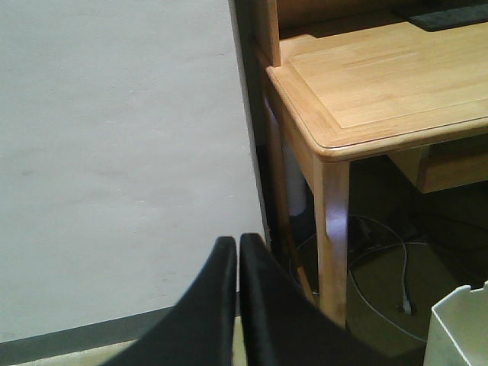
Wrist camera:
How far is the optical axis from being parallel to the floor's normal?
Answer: around 52°
